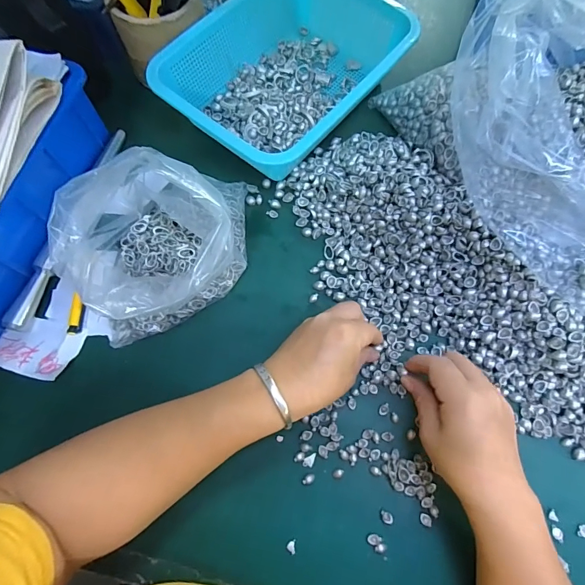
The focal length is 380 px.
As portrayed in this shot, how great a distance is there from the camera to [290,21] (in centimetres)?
47.9

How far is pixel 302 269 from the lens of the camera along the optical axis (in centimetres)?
39.4

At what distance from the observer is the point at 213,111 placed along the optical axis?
1.470 ft

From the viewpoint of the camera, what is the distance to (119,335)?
1.197 feet

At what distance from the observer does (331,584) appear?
299 mm

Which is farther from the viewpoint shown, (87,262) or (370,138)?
(370,138)

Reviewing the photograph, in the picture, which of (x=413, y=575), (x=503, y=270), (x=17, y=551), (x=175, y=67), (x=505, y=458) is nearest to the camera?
(x=17, y=551)

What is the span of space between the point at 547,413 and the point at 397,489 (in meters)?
0.154

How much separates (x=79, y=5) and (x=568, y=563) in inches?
27.22

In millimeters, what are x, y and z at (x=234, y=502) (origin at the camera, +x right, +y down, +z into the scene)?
(-47, 177, 324)

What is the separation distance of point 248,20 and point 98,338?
0.393 metres

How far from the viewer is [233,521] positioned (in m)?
0.320

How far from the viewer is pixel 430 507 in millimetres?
311

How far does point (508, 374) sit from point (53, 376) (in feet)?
1.369

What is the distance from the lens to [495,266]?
0.346 m

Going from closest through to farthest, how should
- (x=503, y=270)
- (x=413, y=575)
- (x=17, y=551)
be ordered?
(x=17, y=551)
(x=413, y=575)
(x=503, y=270)

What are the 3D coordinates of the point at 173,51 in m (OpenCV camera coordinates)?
(-0.121, -0.248, 0.395)

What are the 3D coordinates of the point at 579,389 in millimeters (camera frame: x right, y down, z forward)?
(262, 89, 328)

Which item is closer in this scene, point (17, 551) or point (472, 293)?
point (17, 551)

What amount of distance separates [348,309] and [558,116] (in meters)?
0.285

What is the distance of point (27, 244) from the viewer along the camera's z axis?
1.242 ft

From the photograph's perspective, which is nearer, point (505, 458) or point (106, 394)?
point (505, 458)

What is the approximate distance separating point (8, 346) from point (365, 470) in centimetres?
34.7
